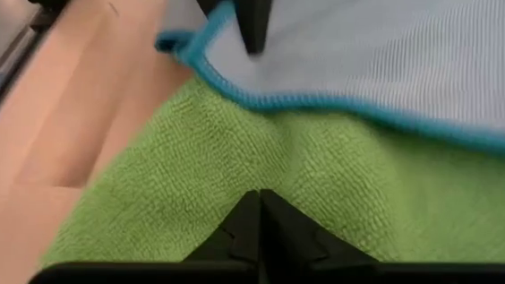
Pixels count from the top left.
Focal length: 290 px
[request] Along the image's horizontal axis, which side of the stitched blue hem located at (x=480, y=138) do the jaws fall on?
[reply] left
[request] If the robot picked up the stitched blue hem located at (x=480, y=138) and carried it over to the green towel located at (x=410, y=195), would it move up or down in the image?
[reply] down
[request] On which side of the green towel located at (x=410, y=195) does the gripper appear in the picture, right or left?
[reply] left
